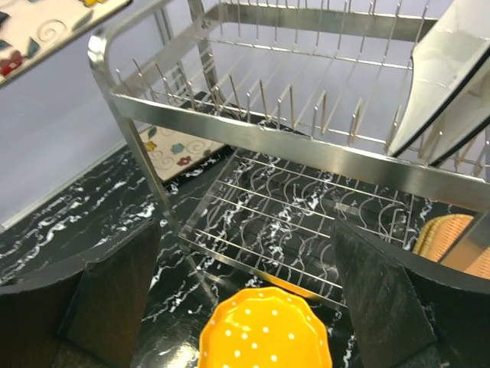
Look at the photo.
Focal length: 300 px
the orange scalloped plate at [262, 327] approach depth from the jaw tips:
0.05 m
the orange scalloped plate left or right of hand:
right
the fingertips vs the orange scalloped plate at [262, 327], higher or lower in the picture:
higher
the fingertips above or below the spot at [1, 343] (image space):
above
